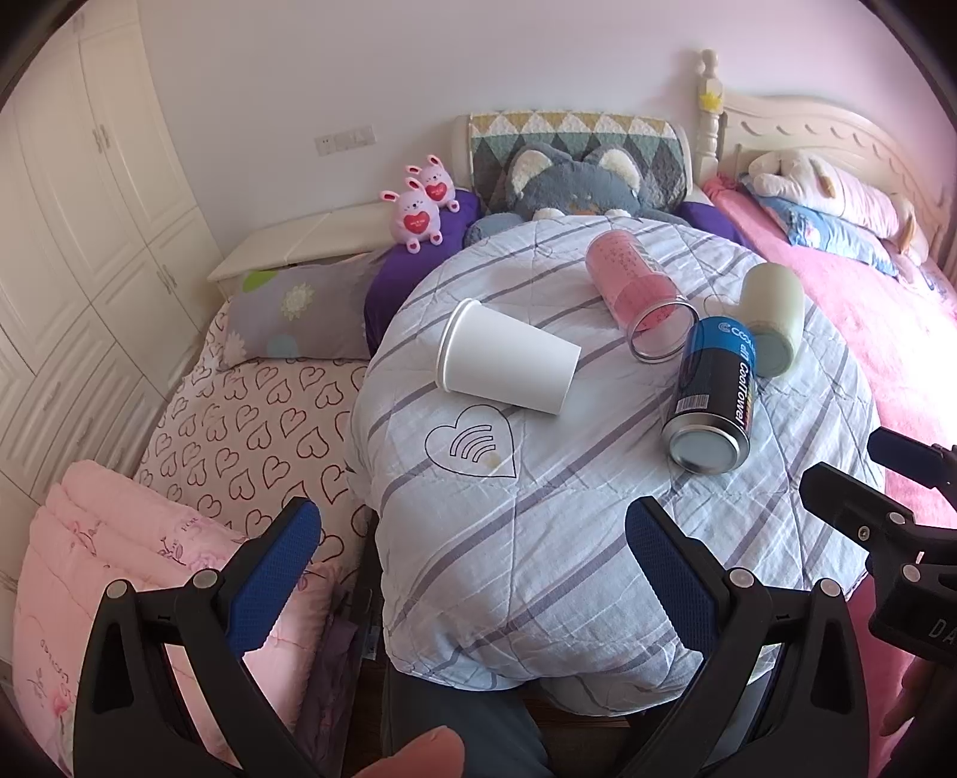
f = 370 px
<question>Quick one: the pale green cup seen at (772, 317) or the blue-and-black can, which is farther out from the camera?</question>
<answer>The farther one is the pale green cup.</answer>
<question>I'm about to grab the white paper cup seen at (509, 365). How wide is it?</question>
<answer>Probably around 62 millimeters.</answer>
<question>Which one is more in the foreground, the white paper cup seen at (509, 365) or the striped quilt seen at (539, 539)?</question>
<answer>Going with the striped quilt.</answer>
